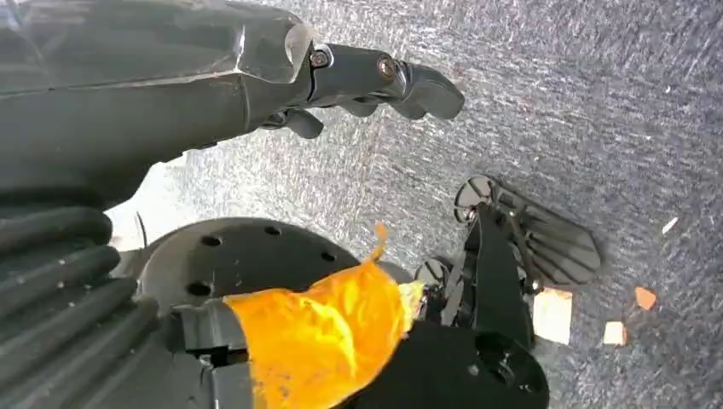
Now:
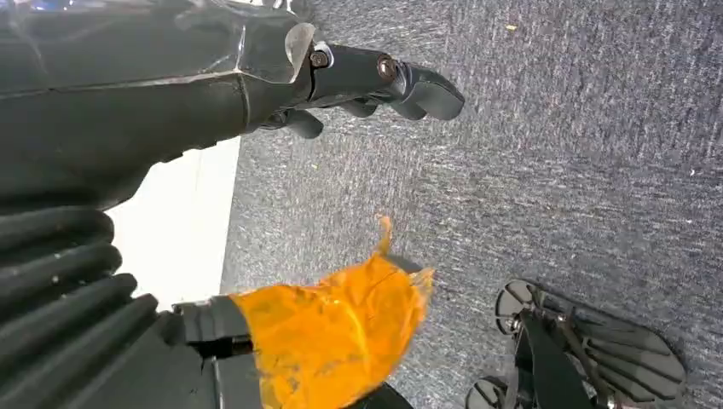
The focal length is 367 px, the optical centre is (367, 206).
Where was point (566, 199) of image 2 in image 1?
[543, 103]
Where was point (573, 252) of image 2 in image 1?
[537, 155]
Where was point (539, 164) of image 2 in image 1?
[526, 61]
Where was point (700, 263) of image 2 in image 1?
[644, 177]
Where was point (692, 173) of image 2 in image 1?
[668, 90]
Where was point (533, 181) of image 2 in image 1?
[516, 79]
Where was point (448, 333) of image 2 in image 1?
[408, 217]
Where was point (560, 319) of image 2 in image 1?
[511, 213]
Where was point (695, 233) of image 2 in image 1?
[649, 149]
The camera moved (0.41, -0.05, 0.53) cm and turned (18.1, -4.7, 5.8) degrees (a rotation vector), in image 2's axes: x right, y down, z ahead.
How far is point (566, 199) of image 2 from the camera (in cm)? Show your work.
Same point in image 1: (543, 103)
Lens distortion: small
With the camera's turn undone = (543, 103) rotated by (-18.1, 4.7, -5.8) degrees = (567, 201)
Parallax in y = 201 − 199 = 2 px, too small to triangulate
Estimated depth ≈ 46.5 cm
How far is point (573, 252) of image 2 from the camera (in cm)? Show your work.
Same point in image 1: (537, 155)
Lens distortion: small
With the camera's turn undone = (537, 155) rotated by (-18.1, 4.7, -5.8) degrees = (575, 253)
Parallax in x = 575 − 573 = 2 px, too small to triangulate
Estimated depth ≈ 45.9 cm
